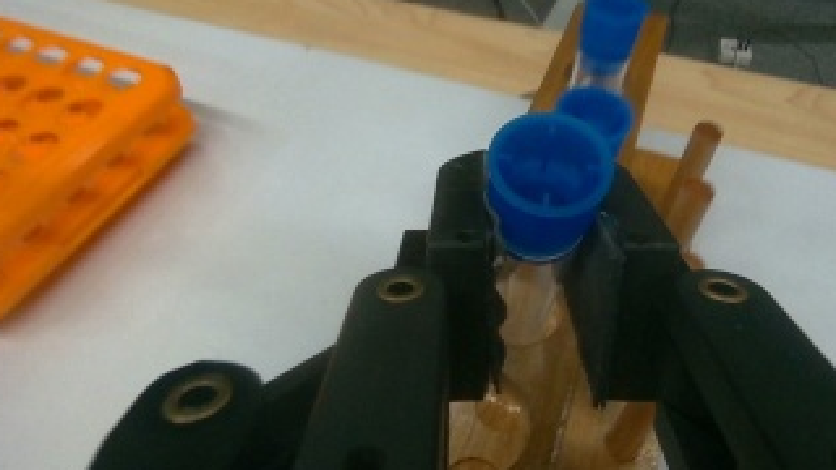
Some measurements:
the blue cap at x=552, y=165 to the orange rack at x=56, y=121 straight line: 9.1 inches
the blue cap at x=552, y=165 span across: 0.7 inches
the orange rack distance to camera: 9.1 inches
